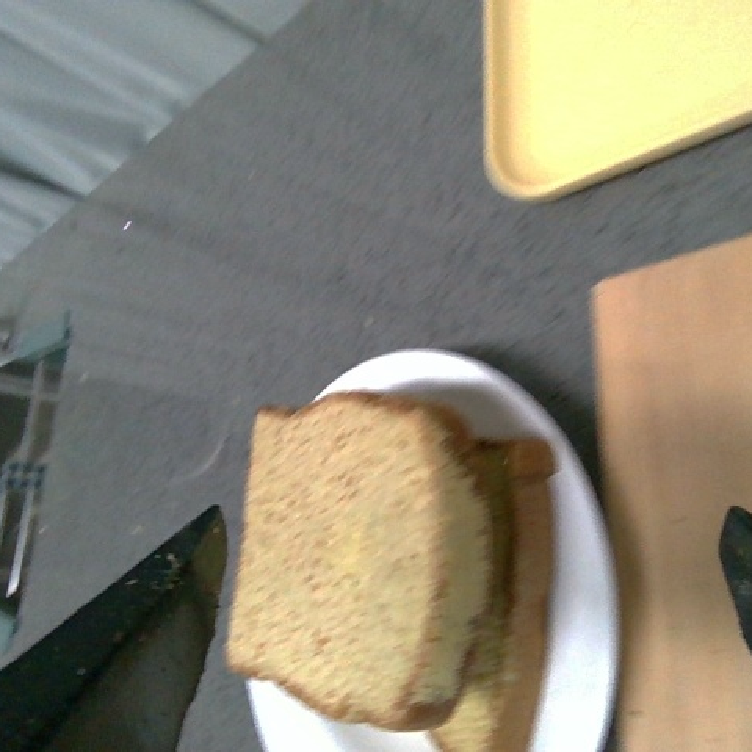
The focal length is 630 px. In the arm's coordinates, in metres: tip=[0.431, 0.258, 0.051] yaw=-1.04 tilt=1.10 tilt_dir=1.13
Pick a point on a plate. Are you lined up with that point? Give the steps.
Plate: pixel (500, 411)
Spot straight below the gripper: (750, 551)
Error right in the image: about -0.062 m
Error up in the image: about 0.047 m
Image right, in the arm's axes = (cos(yaw), sin(yaw)) = (cos(-1.04), sin(-1.04)) = (0.506, -0.862)
Image up, in the arm's axes = (-sin(yaw), cos(yaw)) = (0.862, 0.506)
Move = error right * image right + error up * image up = -0.062 * (0.506, -0.862) + 0.047 * (0.862, 0.506) = (0.009, 0.077) m
Target = tip + move = (0.431, 0.258) + (0.009, 0.077) = (0.440, 0.335) m
Length of the move = sqrt(0.009^2 + 0.077^2) = 0.078 m
Lined up (within 0.02 m)? 0.078 >= 0.02, so no
